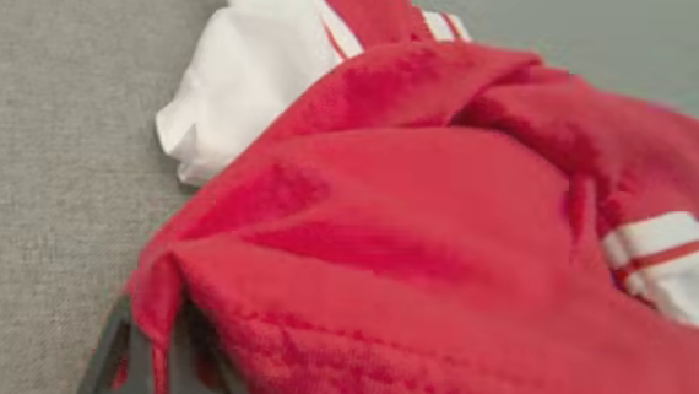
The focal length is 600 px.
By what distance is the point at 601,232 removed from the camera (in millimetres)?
209

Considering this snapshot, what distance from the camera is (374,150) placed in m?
0.141

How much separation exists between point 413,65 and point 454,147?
0.031 m

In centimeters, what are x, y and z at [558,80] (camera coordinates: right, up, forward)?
(5.8, 3.3, 20.0)

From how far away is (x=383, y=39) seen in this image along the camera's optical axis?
0.266 meters

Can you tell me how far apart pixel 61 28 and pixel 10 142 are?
0.064m

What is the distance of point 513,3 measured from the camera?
428 mm

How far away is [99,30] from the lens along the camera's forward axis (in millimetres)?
215

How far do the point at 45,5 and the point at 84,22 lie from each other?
1.6 cm

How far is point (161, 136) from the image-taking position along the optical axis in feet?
0.577

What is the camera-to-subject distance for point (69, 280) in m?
0.140

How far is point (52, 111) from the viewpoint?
0.175m

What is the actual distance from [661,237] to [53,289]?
180mm

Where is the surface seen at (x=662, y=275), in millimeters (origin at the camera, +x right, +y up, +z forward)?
(90, -24, 205)

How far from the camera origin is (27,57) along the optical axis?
0.613 ft

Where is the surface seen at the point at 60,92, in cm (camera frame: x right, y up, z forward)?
(-9.1, 3.5, 18.2)
